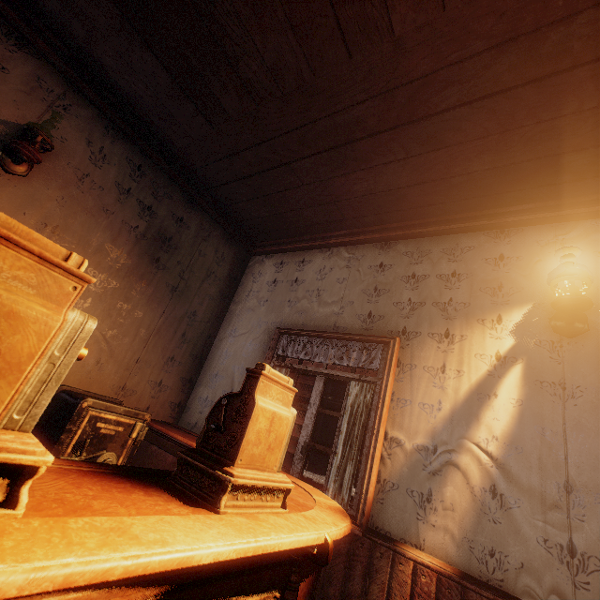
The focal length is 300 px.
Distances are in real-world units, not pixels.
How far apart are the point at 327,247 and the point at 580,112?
2.68 m

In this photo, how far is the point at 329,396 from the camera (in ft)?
15.8

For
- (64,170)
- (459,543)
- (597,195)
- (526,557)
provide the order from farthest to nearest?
(64,170) → (597,195) → (459,543) → (526,557)

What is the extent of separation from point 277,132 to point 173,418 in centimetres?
369

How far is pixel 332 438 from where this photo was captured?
4.60m

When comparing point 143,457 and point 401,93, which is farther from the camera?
point 143,457

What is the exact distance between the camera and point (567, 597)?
5.63 ft

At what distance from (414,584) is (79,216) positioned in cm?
428

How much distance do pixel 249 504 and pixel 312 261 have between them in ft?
10.8

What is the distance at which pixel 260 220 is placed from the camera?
447 centimetres

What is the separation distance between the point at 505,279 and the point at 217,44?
3229mm

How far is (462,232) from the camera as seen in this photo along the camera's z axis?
3219 millimetres

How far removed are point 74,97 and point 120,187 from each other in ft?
2.98

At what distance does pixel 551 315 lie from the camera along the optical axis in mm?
2439

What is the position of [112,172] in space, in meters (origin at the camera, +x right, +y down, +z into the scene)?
(-2.10, -1.42, 3.35)

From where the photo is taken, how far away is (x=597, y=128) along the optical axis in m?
2.21

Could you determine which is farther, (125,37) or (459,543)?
(125,37)

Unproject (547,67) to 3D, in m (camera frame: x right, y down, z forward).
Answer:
(1.64, -1.55, 2.00)

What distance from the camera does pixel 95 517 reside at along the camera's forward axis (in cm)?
78

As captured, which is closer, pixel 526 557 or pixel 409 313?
pixel 526 557

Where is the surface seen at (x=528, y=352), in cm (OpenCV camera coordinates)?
(182, 42, 239)

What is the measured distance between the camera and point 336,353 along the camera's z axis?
3230 millimetres

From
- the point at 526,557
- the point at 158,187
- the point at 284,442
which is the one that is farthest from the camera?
the point at 158,187
